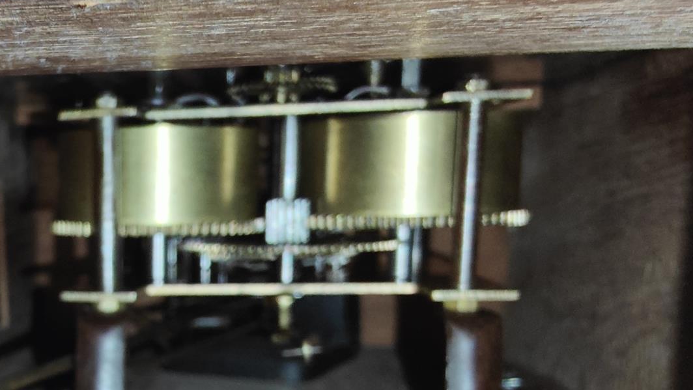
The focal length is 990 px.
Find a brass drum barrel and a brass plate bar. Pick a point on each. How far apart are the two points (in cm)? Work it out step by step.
Brass drum barrel: at (402, 167), depth ≈ 20.9 cm
Brass plate bar: at (293, 108), depth ≈ 21.6 cm
Offset across the image ≈ 2.7 cm
Depth offset = 21.6 - 20.9 = 0.7 cm
Total distance = √(offset across the image² + depth offset²) = √(2.7² + 0.7²) = 2.8 cm
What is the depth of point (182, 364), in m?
0.321
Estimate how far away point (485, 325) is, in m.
0.212
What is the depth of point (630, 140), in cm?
26.4
